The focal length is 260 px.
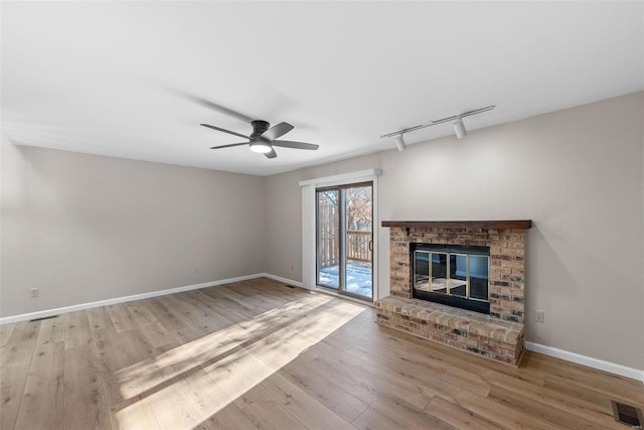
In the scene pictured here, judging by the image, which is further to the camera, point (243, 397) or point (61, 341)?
point (61, 341)

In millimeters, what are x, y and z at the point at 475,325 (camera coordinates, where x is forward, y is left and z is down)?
(2795, -1644, 1186)

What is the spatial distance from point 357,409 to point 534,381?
1.64m

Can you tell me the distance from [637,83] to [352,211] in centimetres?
351

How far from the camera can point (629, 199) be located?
236 centimetres

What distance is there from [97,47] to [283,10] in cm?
127

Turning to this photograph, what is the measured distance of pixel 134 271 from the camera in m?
4.69

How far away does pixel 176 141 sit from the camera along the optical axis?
12.0 feet

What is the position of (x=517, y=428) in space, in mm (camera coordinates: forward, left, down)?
(1793, -1345, 1466)

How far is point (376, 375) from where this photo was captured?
2.41 meters

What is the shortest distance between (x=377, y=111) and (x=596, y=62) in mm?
1616

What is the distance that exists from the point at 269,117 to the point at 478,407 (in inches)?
125

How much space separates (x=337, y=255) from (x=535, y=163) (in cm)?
329

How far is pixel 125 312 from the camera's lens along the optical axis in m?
4.06

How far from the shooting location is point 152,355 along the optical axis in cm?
280

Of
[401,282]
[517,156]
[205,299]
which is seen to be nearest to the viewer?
[517,156]

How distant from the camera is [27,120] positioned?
2.86 meters

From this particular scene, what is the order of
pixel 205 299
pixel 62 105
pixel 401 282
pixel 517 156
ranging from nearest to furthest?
pixel 62 105 → pixel 517 156 → pixel 401 282 → pixel 205 299

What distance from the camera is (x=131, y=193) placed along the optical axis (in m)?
4.68

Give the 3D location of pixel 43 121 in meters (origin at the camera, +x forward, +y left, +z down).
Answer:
(2.90, 3.09, -1.04)

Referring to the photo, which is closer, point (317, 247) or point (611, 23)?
point (611, 23)

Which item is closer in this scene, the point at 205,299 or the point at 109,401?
the point at 109,401

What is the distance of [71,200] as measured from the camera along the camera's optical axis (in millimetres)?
4148
